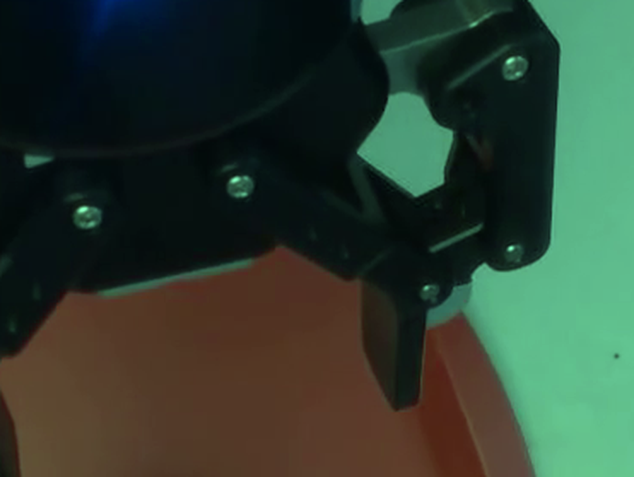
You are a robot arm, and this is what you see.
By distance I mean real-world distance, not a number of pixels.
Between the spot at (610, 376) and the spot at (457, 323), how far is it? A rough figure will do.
93 millimeters
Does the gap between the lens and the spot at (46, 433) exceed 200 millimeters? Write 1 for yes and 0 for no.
1
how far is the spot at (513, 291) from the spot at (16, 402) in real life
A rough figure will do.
236 millimeters
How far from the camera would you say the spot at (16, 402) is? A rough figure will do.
453 millimeters
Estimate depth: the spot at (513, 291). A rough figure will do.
503 millimeters
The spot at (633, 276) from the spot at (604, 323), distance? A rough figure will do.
29 millimeters
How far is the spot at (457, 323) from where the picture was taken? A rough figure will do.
464 millimeters
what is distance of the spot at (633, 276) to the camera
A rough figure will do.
515 millimeters
